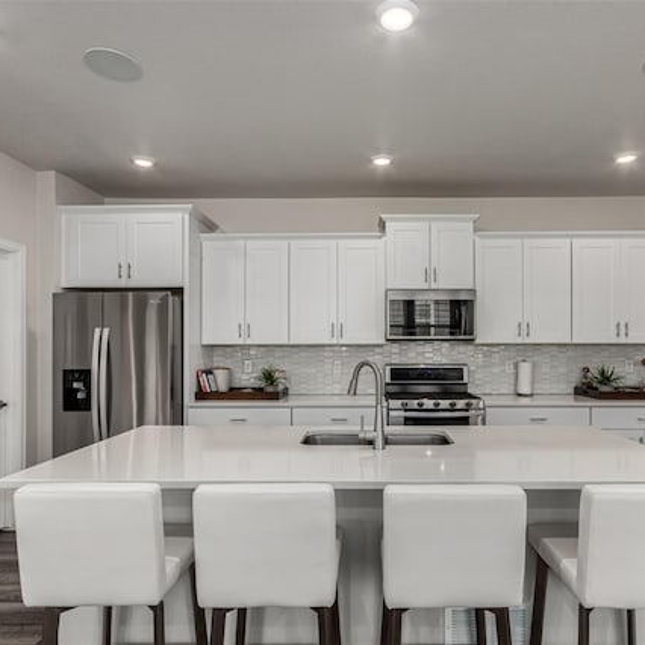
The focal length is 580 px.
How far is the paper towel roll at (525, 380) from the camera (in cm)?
499.2
